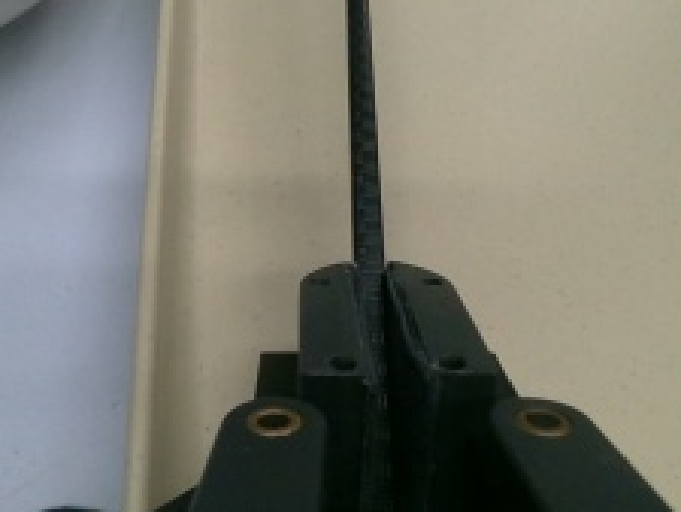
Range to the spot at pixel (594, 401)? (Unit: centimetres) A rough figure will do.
About 12 centimetres.
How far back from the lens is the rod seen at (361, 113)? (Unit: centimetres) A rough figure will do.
13 centimetres or so.
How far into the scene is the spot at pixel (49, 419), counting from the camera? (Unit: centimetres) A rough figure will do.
Close to 10 centimetres.
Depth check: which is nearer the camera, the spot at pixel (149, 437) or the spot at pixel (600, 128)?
The spot at pixel (149, 437) is closer.
